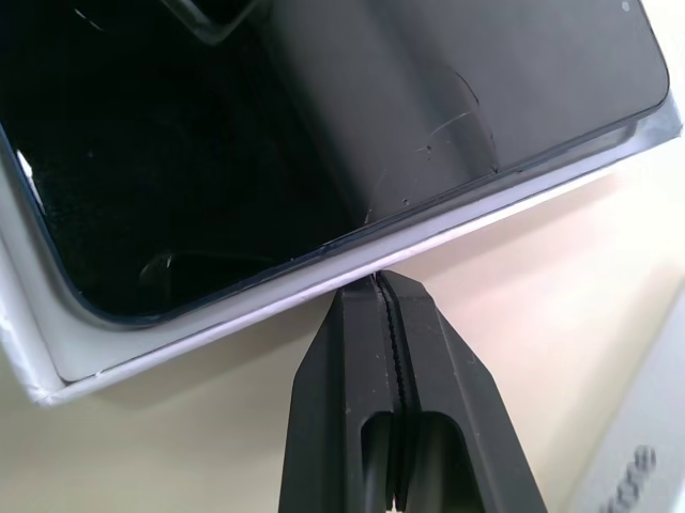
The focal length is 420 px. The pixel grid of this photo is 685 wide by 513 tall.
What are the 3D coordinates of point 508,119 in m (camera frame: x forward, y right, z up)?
(0.096, 0.039, 0.032)

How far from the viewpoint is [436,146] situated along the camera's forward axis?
0.09 metres

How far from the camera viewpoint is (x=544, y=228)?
0.412 feet

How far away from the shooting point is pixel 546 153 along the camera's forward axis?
9.9 cm

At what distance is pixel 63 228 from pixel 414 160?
2.76 inches

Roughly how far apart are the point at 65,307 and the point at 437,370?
0.06m

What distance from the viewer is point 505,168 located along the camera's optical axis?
96 millimetres

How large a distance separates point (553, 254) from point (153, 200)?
11.0 cm

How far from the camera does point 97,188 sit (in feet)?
0.25

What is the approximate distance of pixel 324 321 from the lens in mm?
76

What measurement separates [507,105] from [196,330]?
0.08 m

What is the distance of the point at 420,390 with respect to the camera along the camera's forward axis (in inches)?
2.34

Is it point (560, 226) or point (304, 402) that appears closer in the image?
point (304, 402)

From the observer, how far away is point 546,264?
0.12 meters

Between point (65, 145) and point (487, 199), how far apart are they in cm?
8.6

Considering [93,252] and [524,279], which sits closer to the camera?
[93,252]

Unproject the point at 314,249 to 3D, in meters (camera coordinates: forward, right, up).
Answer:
(0.084, -0.005, 0.001)

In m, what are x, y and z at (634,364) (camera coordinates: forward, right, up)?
(0.128, 0.091, -0.034)

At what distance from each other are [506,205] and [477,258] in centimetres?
2.5

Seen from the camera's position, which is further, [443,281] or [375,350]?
[443,281]

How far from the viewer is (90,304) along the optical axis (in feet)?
0.24
